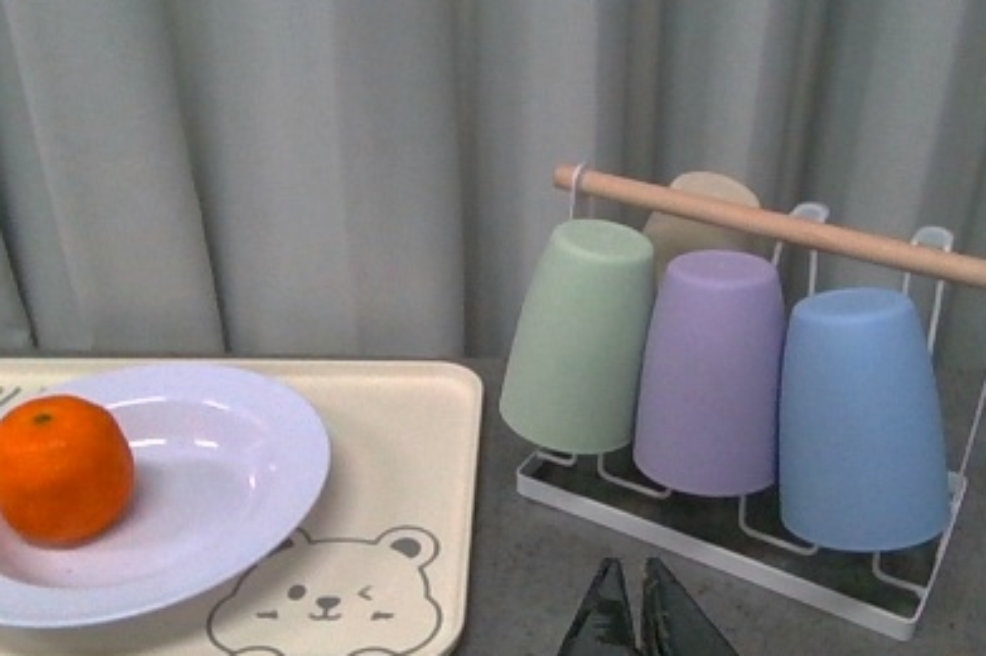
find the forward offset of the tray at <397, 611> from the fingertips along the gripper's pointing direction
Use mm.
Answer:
300 mm
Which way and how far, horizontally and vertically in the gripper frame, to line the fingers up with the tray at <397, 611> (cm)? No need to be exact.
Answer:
Left: 7 cm / down: 30 cm
